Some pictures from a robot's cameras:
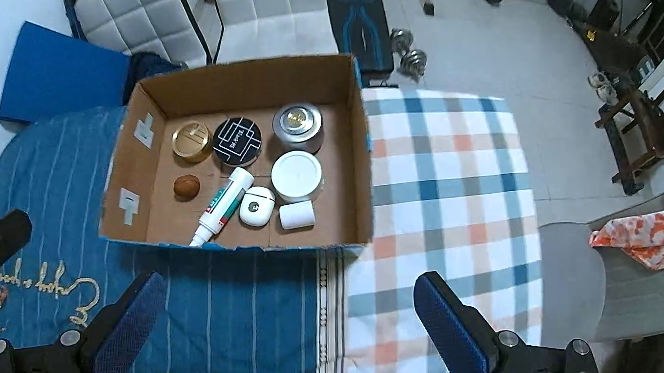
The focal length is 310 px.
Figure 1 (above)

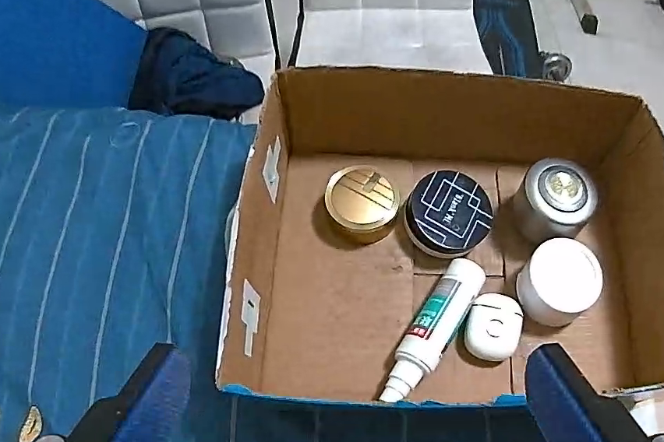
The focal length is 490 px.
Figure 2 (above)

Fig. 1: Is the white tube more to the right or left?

left

